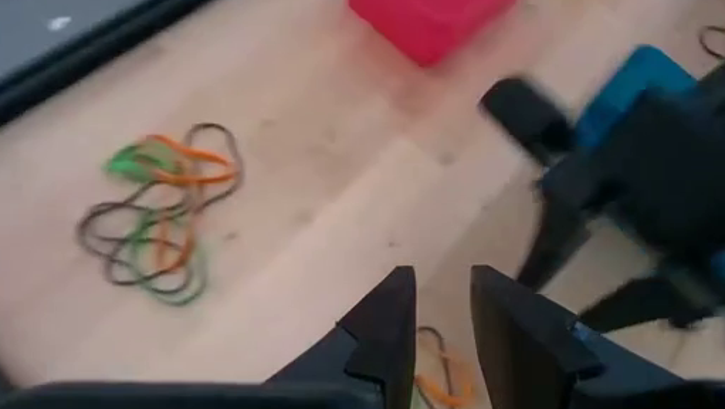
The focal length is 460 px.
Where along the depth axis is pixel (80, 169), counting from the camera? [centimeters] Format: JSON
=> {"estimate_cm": 34.6}
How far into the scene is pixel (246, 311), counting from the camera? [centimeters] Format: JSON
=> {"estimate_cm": 32.1}
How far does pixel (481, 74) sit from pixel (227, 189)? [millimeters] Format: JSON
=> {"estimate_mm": 251}
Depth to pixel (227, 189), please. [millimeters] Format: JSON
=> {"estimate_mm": 353}
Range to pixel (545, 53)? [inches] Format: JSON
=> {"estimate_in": 17.6}
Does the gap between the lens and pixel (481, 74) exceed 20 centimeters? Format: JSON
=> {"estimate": true}
